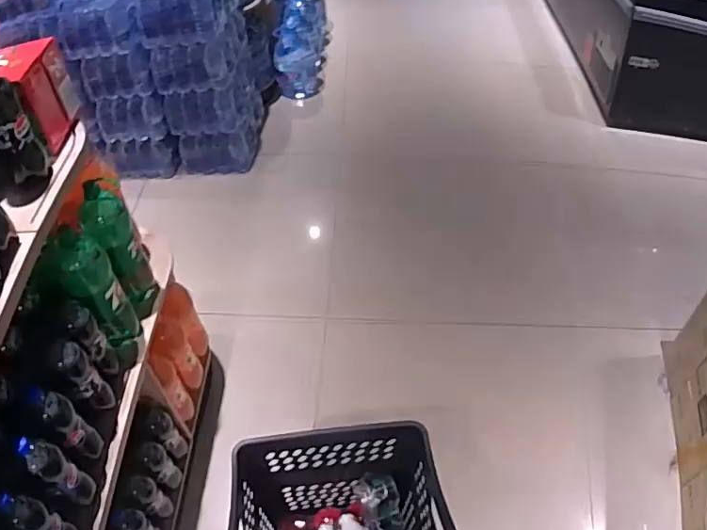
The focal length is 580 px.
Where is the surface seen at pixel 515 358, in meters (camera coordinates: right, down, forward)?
(0.497, 0.275, 1.698)

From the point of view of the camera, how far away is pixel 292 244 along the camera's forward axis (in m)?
1.95

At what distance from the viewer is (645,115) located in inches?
88.39

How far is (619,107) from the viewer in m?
2.28

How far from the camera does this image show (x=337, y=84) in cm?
256.3

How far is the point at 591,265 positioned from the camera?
6.258 ft

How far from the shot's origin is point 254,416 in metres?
1.54

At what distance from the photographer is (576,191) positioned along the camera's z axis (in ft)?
6.96

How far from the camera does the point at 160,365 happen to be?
125.6 cm

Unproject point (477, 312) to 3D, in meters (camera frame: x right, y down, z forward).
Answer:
(0.390, 0.143, 1.787)

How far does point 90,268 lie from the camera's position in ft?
3.22

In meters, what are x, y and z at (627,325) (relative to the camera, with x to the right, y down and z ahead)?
(0.903, 0.179, 1.734)
